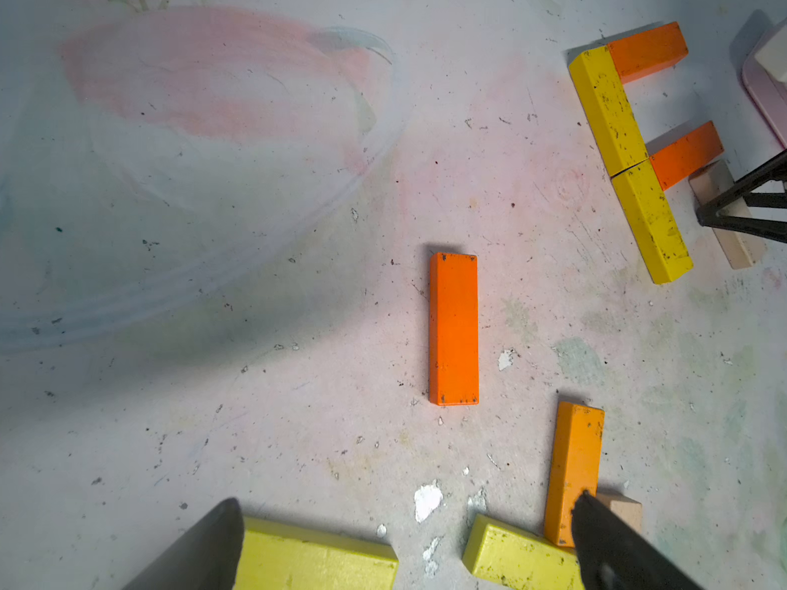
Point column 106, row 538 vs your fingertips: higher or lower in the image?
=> Point column 106, row 538 is lower in the image.
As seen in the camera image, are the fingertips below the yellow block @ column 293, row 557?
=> Nope.
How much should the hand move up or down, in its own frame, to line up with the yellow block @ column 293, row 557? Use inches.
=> It's 4in down.
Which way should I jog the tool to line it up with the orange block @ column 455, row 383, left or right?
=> Right, judging by the image.
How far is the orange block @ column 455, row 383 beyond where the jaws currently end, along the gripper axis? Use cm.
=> Still 10cm.
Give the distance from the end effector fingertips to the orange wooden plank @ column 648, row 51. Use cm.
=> About 36cm.
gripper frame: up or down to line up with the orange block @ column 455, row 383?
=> Shift down.
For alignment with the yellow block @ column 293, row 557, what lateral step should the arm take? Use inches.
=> Best guess: 2in to the left.
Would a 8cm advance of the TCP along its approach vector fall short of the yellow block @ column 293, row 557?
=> nope
